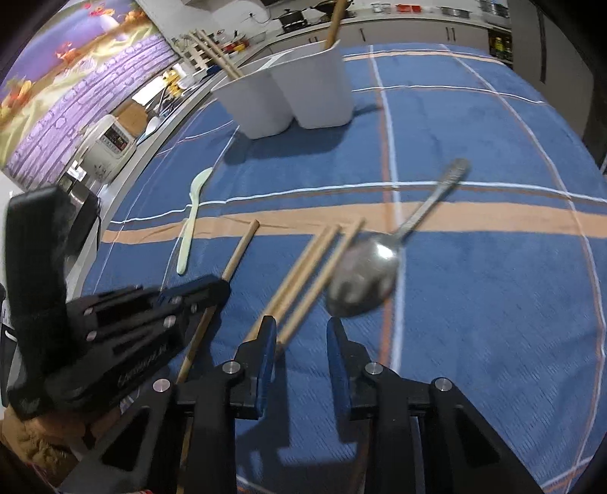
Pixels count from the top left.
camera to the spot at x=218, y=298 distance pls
16.7 centimetres
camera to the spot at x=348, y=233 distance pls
16.0 centimetres
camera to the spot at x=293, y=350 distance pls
14.0 centimetres
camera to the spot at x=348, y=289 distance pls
13.6 centimetres
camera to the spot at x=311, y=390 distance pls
12.4 centimetres
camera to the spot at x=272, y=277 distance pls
17.1 centimetres
